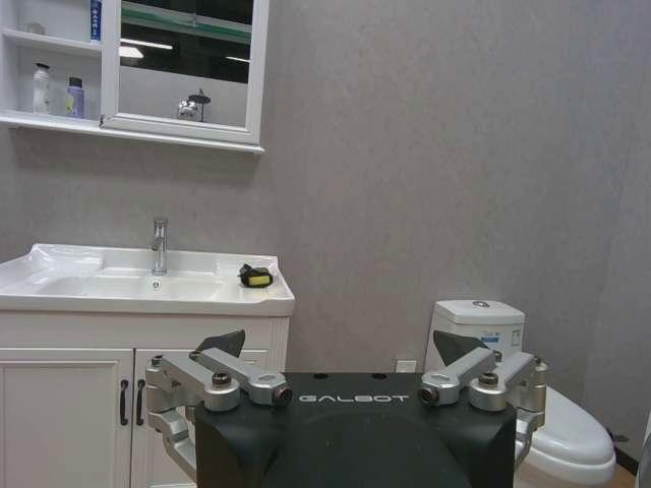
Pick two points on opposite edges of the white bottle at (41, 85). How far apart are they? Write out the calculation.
Real span: about 14.5 cm
Edge pixels: (41, 63), (41, 113)
Span in the image = 113 - 63 = 50 px
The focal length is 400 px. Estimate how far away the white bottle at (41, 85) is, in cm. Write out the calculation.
Distance = focal length * real span / span in the image = 400 * 14.5 / 50 = 116.0 cm
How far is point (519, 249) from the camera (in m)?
1.715
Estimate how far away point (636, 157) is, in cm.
170.6
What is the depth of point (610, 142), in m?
1.717
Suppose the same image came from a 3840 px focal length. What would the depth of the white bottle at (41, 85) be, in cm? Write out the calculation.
Distance = focal length * real span / span in the image = 3840 * 14.5 / 50 = 1113.6 cm
